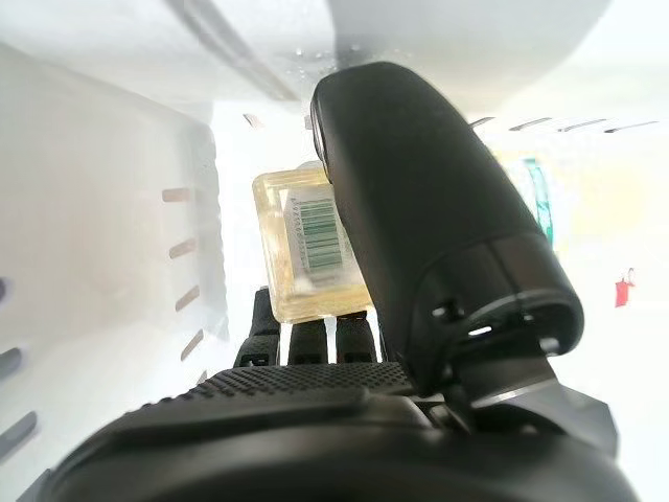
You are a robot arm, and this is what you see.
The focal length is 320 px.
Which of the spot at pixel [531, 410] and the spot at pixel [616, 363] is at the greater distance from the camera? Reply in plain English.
From the camera's viewpoint, the farther of the spot at pixel [531, 410] and the spot at pixel [616, 363] is the spot at pixel [616, 363].
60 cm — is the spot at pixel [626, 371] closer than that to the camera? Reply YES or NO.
YES
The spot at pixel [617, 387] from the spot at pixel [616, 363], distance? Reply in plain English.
A string stretched from the spot at pixel [617, 387] to the spot at pixel [616, 363] would measure 2.0 cm.
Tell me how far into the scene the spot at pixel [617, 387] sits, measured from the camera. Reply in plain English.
Measured from the camera, the spot at pixel [617, 387] is 23.8 cm away.
